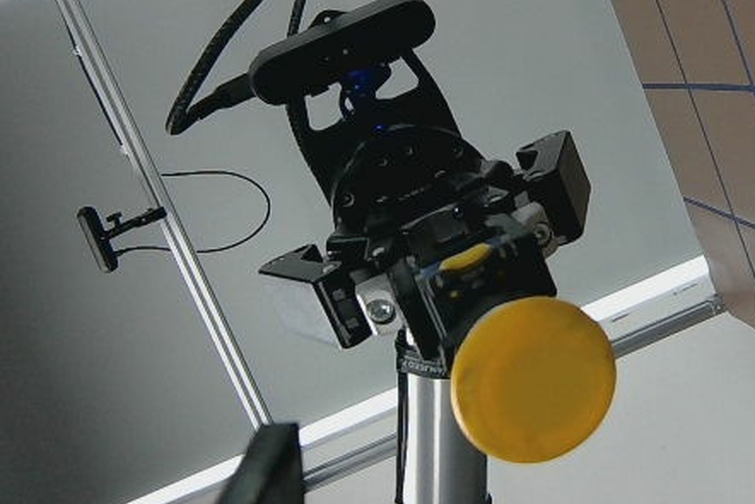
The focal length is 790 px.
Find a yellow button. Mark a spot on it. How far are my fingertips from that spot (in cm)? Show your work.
Where the fingertips would meet: at (540, 438), depth ≈ 16.0 cm
Yellow button: at (533, 373), depth ≈ 18.1 cm
Forward = object depth - fingertip depth = 18.1 - 16.0 = 2.1 cm
Right of the fingertips ≈ 0.0 cm
Down from the fingertips ≈ -0.7 cm
Total distance = √(forward² + right² + down²) = √(2.1² + 0.0² + (-0.7)²) = 2.2 cm
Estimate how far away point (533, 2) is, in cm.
249.7
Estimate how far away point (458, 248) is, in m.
0.289
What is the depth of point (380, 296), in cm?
26.1
